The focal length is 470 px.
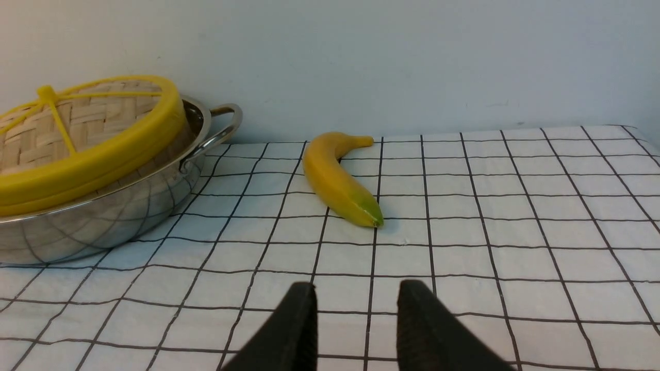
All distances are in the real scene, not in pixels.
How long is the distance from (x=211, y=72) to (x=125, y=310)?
30.2cm

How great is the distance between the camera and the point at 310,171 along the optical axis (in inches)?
19.06

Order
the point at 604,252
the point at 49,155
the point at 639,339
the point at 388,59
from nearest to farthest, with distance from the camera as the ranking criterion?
the point at 639,339 → the point at 604,252 → the point at 49,155 → the point at 388,59

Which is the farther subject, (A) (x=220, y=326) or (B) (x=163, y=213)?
(B) (x=163, y=213)

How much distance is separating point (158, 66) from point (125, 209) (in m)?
0.224

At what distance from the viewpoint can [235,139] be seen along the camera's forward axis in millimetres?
608

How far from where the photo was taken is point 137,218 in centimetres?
42.2

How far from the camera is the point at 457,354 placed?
0.081 meters

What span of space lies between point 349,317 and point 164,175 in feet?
0.687

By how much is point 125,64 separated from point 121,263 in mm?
260

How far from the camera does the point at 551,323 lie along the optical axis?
31.8 cm

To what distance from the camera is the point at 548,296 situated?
339 mm

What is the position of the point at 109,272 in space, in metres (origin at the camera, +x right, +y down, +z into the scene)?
(-0.200, 0.068, 0.407)

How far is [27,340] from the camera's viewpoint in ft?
1.133

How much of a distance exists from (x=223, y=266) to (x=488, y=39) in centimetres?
37.2

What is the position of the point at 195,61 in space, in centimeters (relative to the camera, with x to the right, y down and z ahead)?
(-16.8, -15.6, 54.8)

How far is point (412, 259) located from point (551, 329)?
0.115m

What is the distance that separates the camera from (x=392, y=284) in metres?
0.363

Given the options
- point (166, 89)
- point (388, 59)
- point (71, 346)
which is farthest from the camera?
point (388, 59)

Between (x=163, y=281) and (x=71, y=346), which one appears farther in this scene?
(x=163, y=281)

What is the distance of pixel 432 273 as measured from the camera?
0.369 m

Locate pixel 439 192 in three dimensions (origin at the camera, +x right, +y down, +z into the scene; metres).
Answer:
(0.100, -0.001, 0.470)

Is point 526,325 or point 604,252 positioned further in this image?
point 604,252
